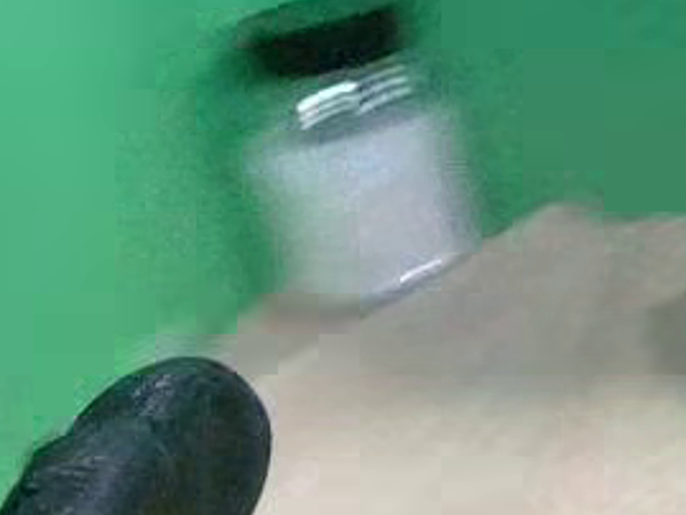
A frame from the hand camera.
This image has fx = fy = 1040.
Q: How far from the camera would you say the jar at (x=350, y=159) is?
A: 52.8 cm
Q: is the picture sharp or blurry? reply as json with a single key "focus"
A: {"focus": "blurry"}
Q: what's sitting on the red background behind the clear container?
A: the background is green, not red
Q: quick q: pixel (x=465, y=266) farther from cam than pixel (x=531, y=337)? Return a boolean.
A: true
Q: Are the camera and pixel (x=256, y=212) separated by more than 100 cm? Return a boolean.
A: false
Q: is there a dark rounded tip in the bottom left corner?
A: yes, there is
